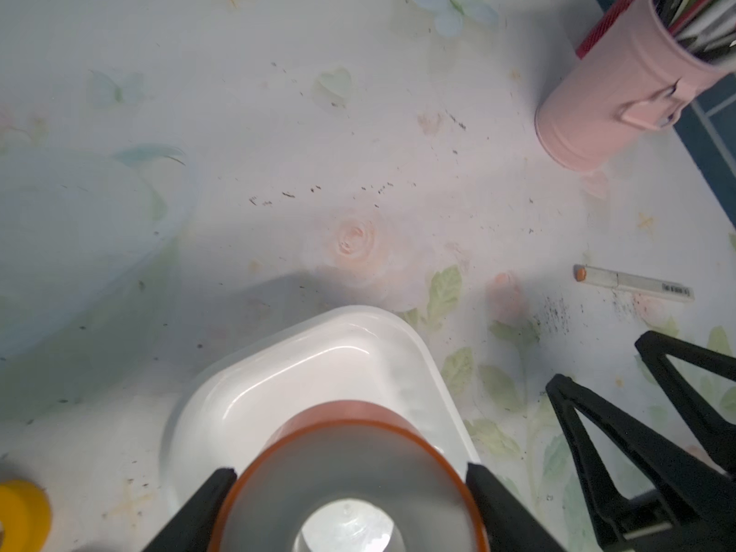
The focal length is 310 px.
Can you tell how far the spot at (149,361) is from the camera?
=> Estimated at 21.0cm.
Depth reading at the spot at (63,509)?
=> Looks like 17.8cm.
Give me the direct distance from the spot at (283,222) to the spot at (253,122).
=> Straight line: 9.2cm.
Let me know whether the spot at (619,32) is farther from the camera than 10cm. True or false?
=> true
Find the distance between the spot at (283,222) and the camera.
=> Maybe 25.8cm.
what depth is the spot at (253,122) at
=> Depth: 27.5cm.
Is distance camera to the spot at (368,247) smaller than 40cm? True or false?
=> true
